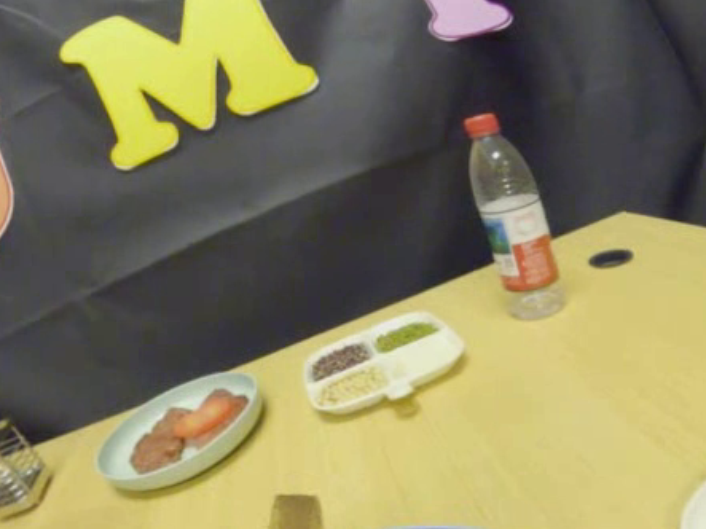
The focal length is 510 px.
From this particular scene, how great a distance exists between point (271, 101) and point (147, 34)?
261 millimetres

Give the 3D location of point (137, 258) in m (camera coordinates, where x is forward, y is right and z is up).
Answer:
(0.767, -0.339, 0.019)

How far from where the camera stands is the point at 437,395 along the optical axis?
0.44m

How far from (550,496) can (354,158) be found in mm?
654

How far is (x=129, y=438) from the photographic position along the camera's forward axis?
52.0 cm

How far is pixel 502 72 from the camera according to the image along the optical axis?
2.688 feet

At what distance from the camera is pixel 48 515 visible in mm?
415

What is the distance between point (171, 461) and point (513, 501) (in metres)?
0.34

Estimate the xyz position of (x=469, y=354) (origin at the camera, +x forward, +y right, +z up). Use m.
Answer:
(0.498, 0.118, -0.100)

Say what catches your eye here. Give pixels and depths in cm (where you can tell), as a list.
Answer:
- wire rack (0, 462)
- wooden table (630, 399): 32.7 cm
- water bottle (515, 219)

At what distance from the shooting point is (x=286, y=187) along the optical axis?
0.80m

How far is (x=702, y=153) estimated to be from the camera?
2.754 ft

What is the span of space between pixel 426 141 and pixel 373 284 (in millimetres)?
287

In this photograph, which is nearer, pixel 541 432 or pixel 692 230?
pixel 541 432

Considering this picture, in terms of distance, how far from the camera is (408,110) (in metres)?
0.81

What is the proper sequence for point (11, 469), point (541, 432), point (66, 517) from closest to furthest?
point (541, 432) → point (66, 517) → point (11, 469)

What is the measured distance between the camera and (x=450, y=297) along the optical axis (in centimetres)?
67.9
